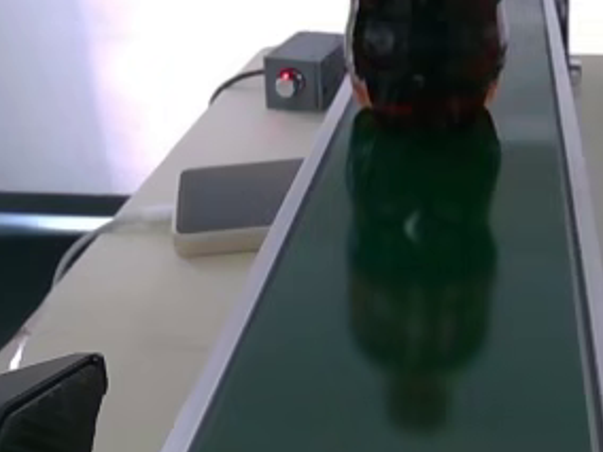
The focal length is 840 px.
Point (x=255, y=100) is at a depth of 638 millimetres.
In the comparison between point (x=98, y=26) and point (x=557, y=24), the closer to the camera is point (x=557, y=24).
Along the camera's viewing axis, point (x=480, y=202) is 267 millimetres out.
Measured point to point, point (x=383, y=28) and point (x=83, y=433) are 229 millimetres apart.
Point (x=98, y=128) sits 1026 millimetres from the camera.
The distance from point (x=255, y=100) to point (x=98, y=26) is 421 millimetres.
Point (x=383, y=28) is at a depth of 298 millimetres.
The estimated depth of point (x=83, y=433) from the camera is 95 millimetres.
